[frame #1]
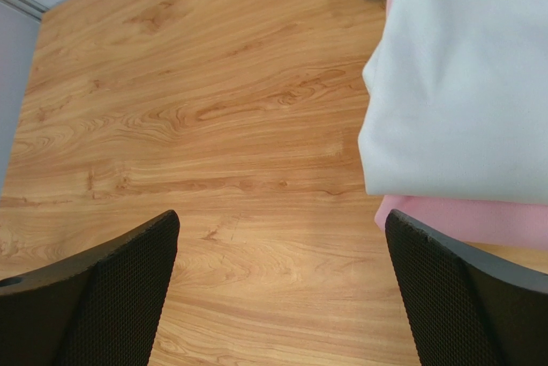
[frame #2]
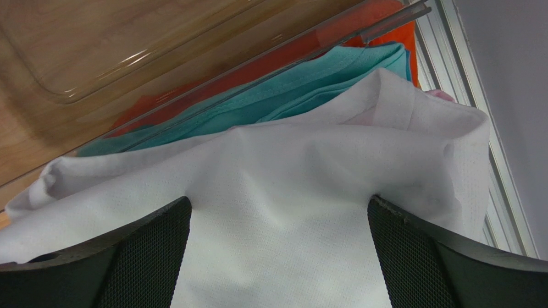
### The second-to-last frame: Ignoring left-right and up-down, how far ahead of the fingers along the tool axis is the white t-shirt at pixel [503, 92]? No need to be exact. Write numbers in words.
Eight centimetres

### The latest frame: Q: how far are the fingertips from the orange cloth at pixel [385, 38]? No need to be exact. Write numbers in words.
Ten centimetres

